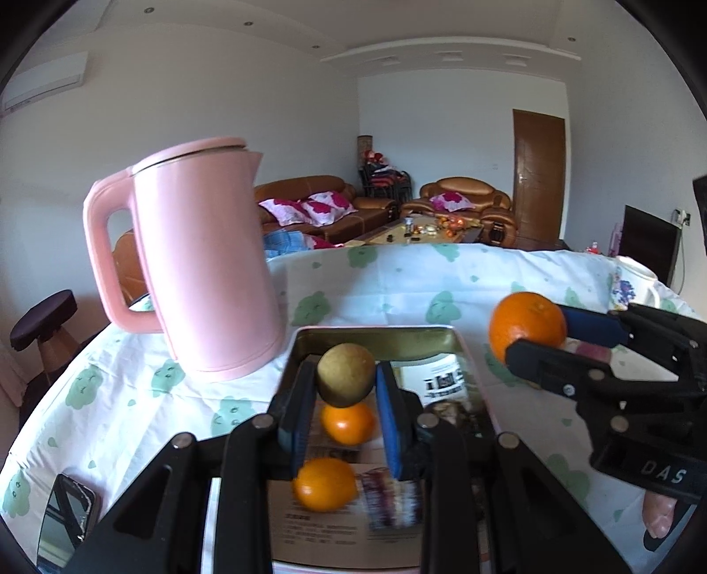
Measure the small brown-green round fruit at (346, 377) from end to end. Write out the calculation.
Actual size ≈ 2.8 cm
Opposite edges: (346, 343), (346, 406)
Size in pixels = 406 - 343 = 63 px
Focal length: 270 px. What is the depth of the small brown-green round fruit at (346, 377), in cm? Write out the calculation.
Depth = focal length * actual size / size in pixels = 270 * 2.8 / 63 = 12.0 cm
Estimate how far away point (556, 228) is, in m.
3.179
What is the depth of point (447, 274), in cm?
38.0
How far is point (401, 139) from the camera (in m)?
3.794
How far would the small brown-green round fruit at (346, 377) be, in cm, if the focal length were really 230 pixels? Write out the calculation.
Depth = focal length * actual size / size in pixels = 230 * 2.8 / 63 = 10.2 cm
